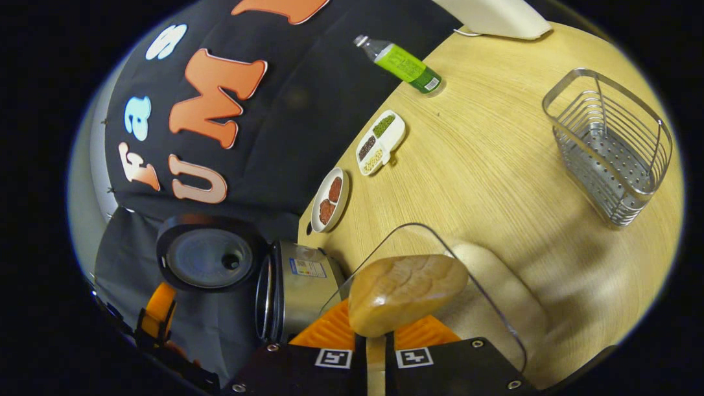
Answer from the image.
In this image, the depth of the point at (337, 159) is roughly 75.5 cm.
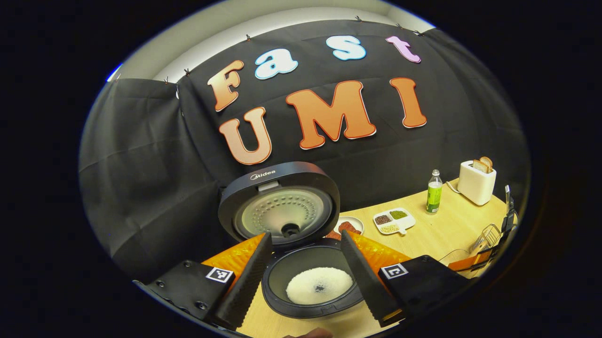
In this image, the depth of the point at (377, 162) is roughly 60.5 cm.
